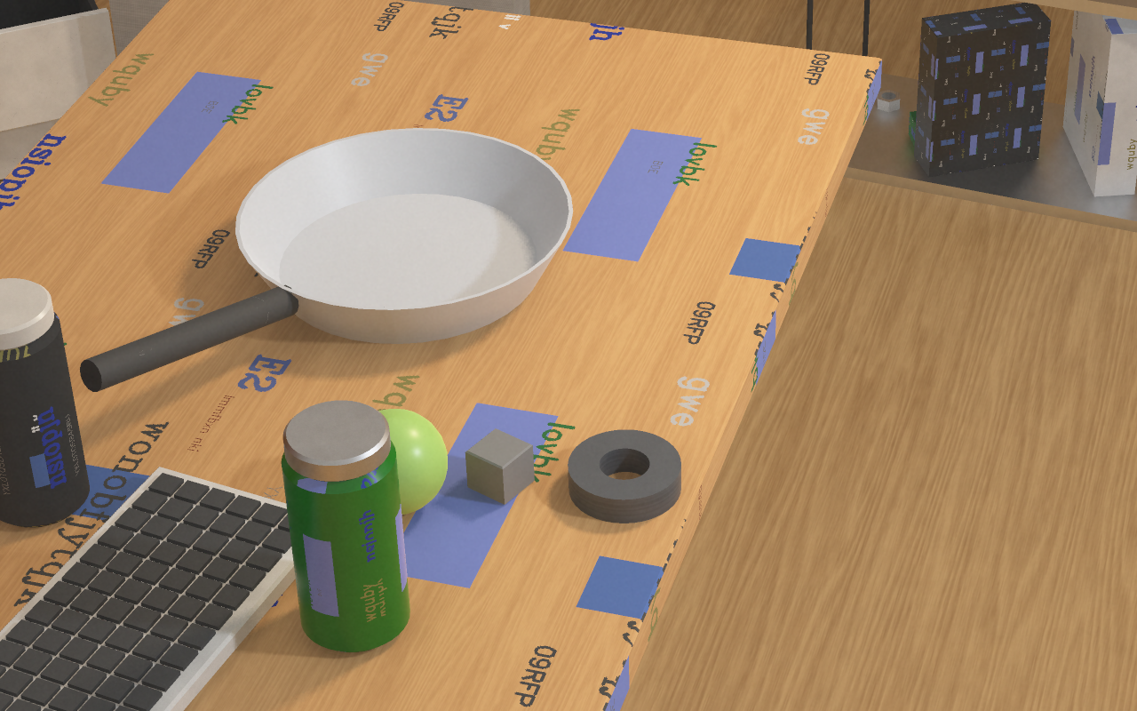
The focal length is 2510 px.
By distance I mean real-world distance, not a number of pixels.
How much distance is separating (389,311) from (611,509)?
23.1 cm

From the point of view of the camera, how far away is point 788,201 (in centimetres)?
186.5

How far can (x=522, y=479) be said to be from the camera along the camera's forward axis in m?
1.589

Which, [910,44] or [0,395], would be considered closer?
[0,395]

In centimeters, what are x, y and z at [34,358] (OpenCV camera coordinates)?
(-32.1, 0.2, 150.5)

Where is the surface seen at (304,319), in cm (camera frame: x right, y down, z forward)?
(-18.5, -2.5, 175.2)

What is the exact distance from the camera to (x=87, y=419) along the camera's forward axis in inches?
65.77

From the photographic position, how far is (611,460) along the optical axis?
5.247 feet

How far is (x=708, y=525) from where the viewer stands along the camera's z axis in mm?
2915

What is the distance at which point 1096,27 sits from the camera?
11.031 feet

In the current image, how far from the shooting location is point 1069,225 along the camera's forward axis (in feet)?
11.188

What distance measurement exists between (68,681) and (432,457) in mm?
260

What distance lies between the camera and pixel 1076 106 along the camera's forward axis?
3502 mm

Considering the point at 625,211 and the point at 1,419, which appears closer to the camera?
the point at 1,419

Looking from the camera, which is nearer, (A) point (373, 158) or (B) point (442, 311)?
(B) point (442, 311)

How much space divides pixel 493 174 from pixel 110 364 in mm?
381

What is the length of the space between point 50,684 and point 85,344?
365mm

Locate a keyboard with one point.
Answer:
(149, 601)
